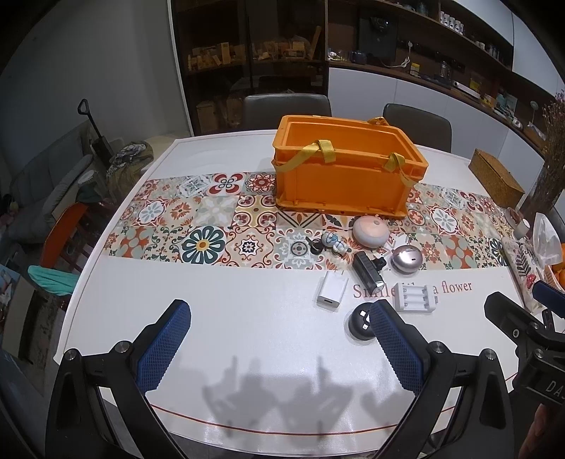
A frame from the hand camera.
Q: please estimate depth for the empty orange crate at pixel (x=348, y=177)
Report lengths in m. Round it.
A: 0.37 metres.
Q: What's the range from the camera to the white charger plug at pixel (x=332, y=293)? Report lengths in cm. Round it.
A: 31 centimetres.
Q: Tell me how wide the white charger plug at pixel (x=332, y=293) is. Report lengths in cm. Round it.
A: 4 centimetres.
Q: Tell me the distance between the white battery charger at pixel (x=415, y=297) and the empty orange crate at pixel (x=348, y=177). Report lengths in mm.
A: 247 millimetres.
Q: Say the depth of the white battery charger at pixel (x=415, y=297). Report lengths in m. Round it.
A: 0.31 metres.
